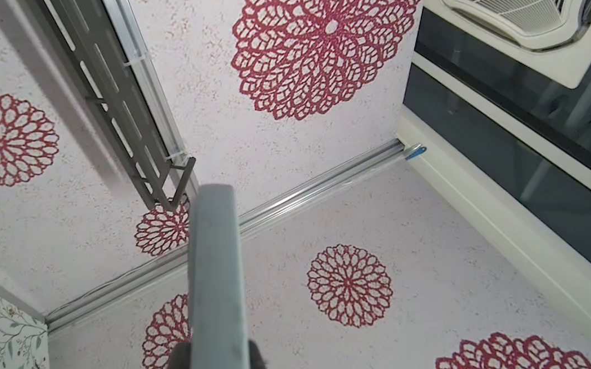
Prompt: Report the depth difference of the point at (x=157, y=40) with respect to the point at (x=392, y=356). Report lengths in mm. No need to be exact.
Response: -278 mm

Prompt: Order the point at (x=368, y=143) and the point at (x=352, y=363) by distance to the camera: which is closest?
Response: The point at (x=352, y=363)

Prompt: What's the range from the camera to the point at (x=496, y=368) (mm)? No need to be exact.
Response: 777 mm

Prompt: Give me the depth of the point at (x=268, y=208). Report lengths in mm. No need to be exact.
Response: 941 mm

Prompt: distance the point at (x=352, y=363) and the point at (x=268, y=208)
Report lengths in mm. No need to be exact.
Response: 352 mm

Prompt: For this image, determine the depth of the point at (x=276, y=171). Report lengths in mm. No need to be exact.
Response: 876 mm

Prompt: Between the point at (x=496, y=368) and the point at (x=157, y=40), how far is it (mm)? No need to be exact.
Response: 780 mm

